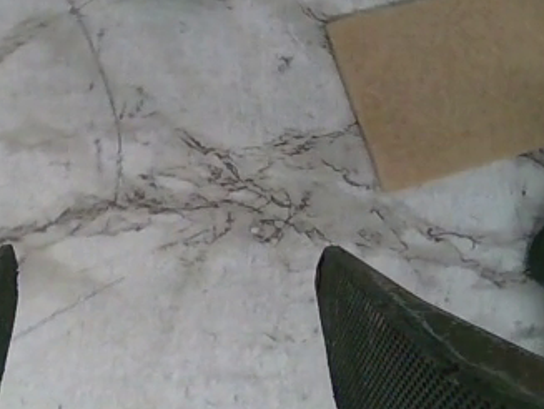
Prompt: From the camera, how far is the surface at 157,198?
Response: That's 32.8 centimeters.

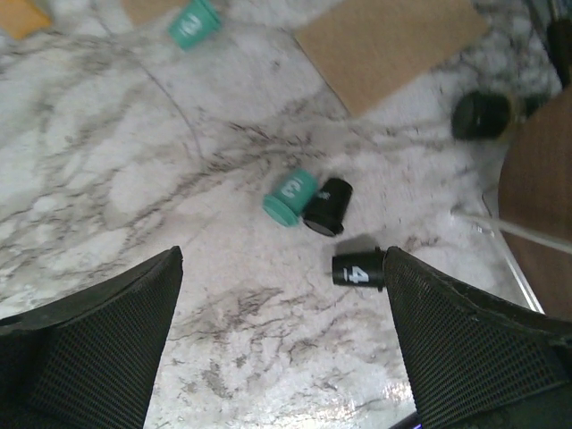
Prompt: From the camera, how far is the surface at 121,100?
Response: That's 32.3 centimeters.

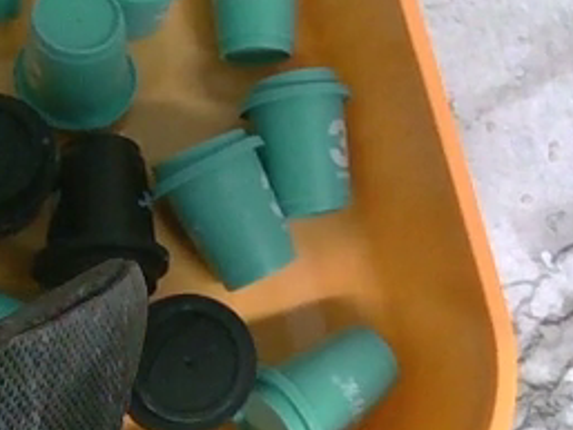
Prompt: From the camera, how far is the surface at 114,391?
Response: That's 14.3 centimeters.

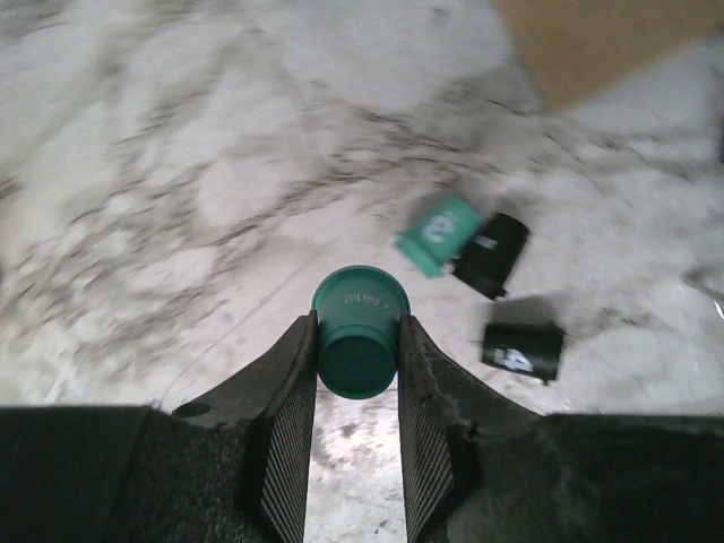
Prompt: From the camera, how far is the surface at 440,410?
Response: That's 7.2 centimeters.

